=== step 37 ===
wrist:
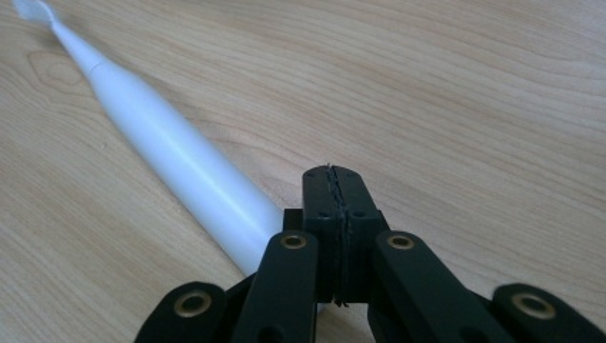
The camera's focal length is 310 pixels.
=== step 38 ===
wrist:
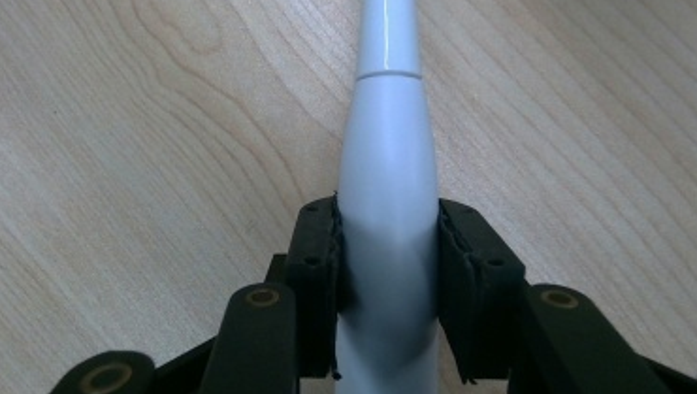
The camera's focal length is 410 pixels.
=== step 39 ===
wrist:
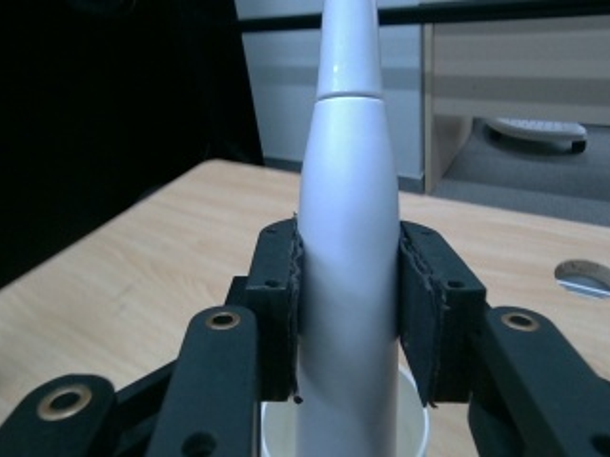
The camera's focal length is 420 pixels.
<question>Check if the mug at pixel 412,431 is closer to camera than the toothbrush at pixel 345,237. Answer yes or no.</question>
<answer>No</answer>
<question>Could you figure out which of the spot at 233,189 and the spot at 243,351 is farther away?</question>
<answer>The spot at 233,189</answer>
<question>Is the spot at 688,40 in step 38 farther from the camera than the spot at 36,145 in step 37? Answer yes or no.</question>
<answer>No</answer>
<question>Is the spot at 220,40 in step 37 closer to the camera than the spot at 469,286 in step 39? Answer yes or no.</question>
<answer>No</answer>
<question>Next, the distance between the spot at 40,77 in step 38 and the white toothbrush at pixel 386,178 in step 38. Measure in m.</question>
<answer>0.100 metres</answer>
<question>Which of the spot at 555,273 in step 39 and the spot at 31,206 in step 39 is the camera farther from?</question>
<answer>The spot at 31,206 in step 39</answer>
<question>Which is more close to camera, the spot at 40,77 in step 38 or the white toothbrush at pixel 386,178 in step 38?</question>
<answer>The white toothbrush at pixel 386,178 in step 38</answer>
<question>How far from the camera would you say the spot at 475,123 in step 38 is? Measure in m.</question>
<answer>0.110 metres</answer>
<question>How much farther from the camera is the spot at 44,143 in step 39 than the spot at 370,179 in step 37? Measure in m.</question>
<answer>0.894 metres</answer>
